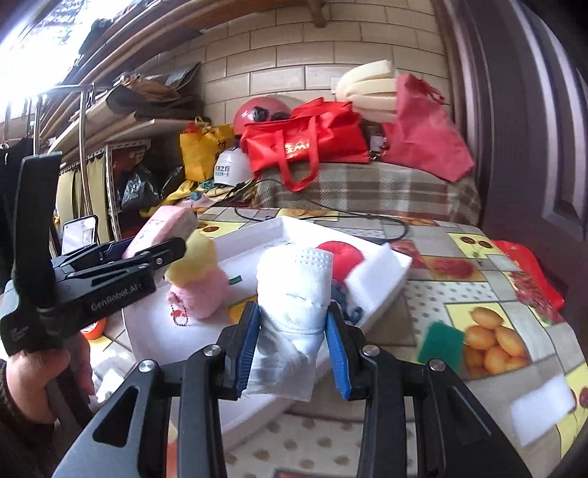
From the camera's point of view, is pixel (280,284) more than 5.2 centimetres away?
yes
What's the distance to pixel (135,241) from the camera position? A rough figure will do. Say it as you would aloud.
eighteen centimetres
Pixel (402,187) or pixel (167,239): which one is farther away from the camera?
pixel (402,187)
What depth does the camera see pixel (345,297) at? A rough figure will do. Say it as you would aloud.
twenty-three centimetres
Estimate the distance between the camera and pixel (372,279). A rough figure will do. Say it as you would aloud.
twenty-two centimetres
depth from camera for pixel (401,157)
A rough figure will do. Say it as you would aloud.
fifty-nine centimetres
